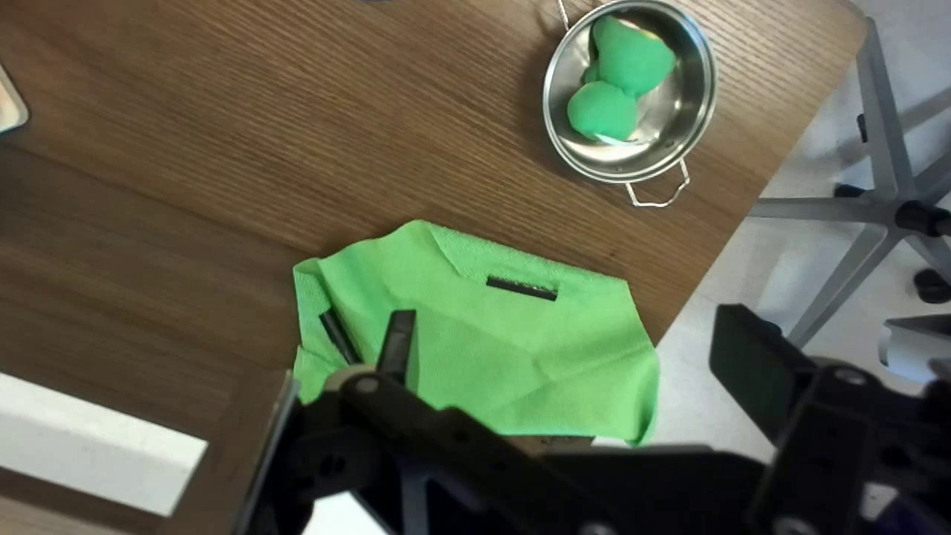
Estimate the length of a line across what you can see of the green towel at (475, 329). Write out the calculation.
Real size ≈ 26.4 cm
Edge pixels: (297, 301), (658, 358)
Size in pixels = √((658 − 297)² + (358 − 301)²) = 365 px
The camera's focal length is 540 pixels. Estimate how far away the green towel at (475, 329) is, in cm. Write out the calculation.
Depth = focal length × real size / size in pixels = 540 × 26.4 / 365 = 39.1 cm
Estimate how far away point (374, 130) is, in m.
0.347
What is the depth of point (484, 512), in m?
0.080
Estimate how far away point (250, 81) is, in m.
0.332
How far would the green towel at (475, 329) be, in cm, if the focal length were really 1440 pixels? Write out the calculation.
Depth = focal length × real size / size in pixels = 1440 × 26.4 / 365 = 104.2 cm
